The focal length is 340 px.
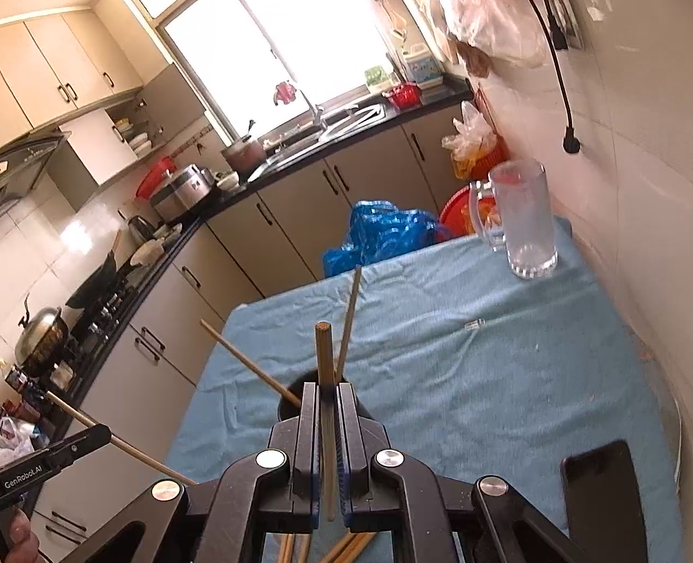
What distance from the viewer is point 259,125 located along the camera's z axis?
1.874 metres

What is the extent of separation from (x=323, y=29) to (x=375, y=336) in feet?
6.015

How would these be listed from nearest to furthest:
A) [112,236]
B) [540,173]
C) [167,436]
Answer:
1. [540,173]
2. [167,436]
3. [112,236]

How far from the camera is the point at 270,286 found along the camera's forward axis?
6.231ft

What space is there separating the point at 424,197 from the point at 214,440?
1311mm

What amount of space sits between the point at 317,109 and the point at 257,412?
1.589 metres

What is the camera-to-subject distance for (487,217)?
873 millimetres

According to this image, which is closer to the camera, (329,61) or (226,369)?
(226,369)

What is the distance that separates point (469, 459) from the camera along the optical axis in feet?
0.959

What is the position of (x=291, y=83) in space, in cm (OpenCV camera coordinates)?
(-25.9, -102.7, 149.0)

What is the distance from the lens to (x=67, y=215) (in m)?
1.324

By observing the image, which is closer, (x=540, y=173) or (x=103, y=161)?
(x=540, y=173)

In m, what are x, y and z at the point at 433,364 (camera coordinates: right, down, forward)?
(0.112, 0.104, 0.408)

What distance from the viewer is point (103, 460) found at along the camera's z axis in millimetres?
753

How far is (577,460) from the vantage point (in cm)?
22.6

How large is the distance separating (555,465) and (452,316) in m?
0.250

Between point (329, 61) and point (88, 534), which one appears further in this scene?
point (329, 61)

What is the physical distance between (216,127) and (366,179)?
1095mm

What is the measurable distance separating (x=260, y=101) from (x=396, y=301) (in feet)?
5.947

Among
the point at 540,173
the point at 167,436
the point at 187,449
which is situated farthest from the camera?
the point at 167,436

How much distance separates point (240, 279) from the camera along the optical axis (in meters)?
1.801

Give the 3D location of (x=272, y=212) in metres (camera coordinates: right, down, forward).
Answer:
(-0.354, -0.341, 1.583)

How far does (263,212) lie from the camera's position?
1588mm
